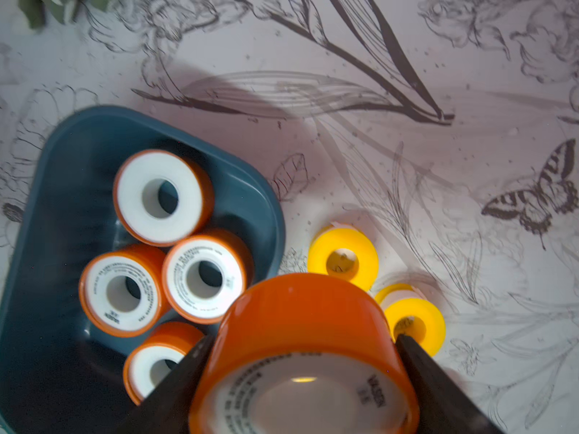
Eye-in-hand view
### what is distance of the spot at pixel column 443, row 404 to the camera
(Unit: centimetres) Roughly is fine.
5 centimetres

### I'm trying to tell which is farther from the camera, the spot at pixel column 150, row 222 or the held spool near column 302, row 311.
the spot at pixel column 150, row 222

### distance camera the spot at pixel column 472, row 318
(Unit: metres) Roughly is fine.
0.22 metres

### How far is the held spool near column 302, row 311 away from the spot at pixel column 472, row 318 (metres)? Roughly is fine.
0.24 metres

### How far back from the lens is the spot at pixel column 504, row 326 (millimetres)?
215 millimetres

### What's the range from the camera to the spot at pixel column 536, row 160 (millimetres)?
194 millimetres

